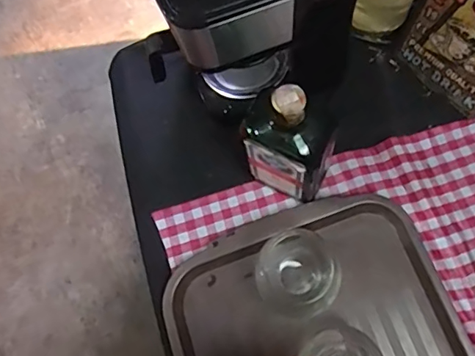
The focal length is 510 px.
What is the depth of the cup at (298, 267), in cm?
57.2
